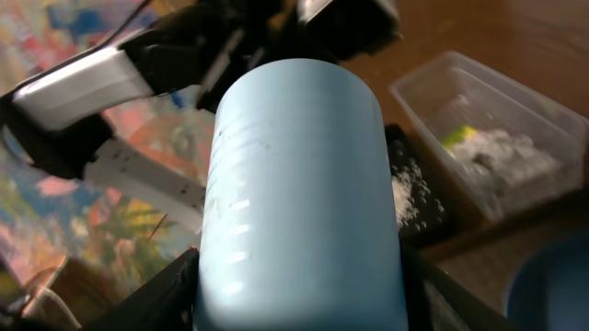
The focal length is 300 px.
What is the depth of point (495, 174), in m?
0.365
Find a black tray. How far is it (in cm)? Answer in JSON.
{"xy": [428, 228], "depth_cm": 41.7}
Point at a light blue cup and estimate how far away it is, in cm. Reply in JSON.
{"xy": [301, 262], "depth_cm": 6.7}
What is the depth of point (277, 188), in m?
0.076
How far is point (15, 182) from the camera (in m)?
1.103
